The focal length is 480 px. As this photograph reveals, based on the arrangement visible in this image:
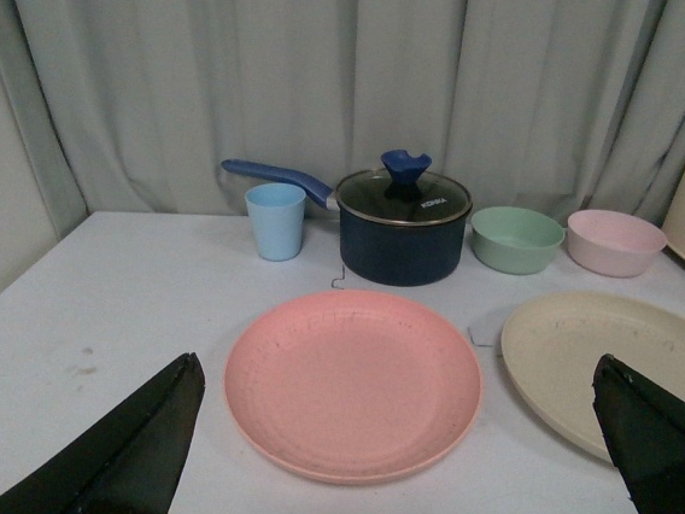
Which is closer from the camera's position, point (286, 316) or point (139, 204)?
point (286, 316)

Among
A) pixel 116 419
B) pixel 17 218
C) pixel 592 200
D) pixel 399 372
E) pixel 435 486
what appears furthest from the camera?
pixel 592 200

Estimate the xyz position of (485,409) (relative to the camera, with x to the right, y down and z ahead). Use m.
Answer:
(0.126, 0.134, 0.422)

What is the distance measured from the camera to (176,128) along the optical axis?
0.639 metres

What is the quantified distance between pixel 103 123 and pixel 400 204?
0.412 metres

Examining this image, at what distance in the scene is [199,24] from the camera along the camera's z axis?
1.859 feet

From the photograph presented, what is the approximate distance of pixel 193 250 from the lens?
2.130 ft

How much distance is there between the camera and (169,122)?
0.634m

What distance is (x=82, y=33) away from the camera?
22.49 inches

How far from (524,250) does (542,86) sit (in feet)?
0.685

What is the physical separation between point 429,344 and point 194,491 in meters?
0.248

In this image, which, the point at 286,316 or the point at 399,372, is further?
the point at 286,316

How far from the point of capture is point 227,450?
0.383 meters

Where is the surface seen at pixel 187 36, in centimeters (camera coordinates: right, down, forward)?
(-18.4, -26.1, 56.7)

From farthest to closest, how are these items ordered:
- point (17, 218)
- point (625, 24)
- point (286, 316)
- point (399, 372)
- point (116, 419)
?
point (17, 218)
point (625, 24)
point (286, 316)
point (399, 372)
point (116, 419)

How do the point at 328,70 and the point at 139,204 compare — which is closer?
the point at 328,70

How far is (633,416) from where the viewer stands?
8.7 cm

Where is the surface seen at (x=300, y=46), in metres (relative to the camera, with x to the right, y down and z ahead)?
(-0.050, -0.252, 0.575)

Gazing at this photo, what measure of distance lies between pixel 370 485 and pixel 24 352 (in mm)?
369

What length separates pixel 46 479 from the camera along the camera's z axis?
0.066m

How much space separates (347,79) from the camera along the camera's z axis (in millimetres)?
602

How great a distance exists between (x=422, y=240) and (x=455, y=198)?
0.256 ft

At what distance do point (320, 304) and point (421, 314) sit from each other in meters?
0.106
